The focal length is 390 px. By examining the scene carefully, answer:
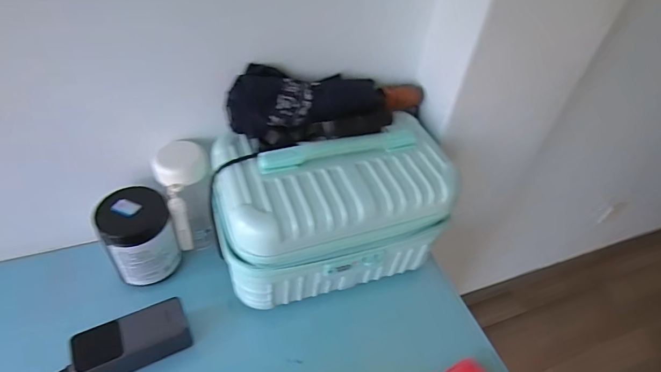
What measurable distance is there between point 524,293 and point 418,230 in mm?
1107

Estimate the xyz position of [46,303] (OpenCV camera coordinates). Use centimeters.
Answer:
(-69.8, 28.9, 95.9)

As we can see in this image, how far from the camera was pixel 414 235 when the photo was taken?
532 millimetres

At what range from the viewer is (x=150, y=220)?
0.51 m

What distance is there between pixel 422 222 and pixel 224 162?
0.27 meters

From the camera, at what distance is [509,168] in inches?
55.20

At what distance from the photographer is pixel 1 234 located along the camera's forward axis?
85.2 centimetres

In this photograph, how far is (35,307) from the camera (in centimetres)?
94.1

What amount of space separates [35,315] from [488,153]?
1.37 m

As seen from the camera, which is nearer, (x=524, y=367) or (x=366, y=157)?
(x=366, y=157)

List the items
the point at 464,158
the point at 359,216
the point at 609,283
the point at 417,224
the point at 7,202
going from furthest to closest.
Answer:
the point at 609,283 > the point at 464,158 > the point at 7,202 > the point at 417,224 > the point at 359,216

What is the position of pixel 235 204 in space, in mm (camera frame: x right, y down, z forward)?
(-110, 21, 452)

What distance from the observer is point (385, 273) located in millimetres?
577

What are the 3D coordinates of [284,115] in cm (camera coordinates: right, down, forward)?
(-6.0, -9.1, 50.3)

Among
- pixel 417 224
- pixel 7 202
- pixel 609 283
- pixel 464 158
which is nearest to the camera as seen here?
pixel 417 224

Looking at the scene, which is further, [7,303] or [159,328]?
[7,303]

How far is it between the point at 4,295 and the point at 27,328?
4.36 inches

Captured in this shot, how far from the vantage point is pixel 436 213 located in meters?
0.52

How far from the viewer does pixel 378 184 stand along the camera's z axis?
49.3 centimetres

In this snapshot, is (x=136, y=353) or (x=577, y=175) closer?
(x=136, y=353)

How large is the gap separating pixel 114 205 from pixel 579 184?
4.860 feet

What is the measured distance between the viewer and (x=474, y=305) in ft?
4.88

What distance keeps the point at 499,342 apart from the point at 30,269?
1.48 metres
